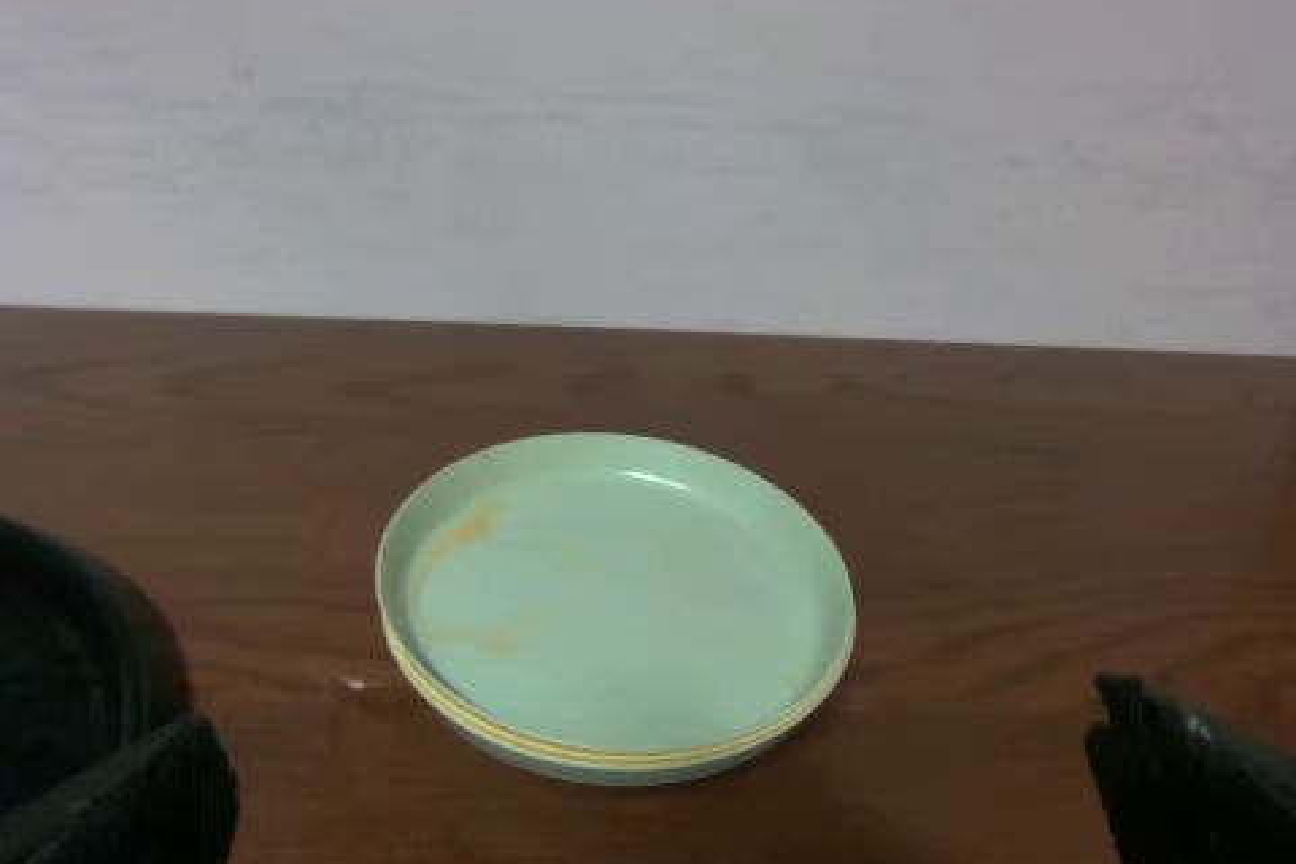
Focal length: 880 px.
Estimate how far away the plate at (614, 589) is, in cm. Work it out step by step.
True size ~ 17.7 cm
Edges: (382, 610), (851, 610)
Size in the image = 851 - 382 = 469 px
Distance from the camera = focal length * true size / size in the image = 880 * 17.7 / 469 = 33.2 cm
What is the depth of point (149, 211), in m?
0.552
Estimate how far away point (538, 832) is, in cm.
26.8
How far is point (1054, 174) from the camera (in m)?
0.558
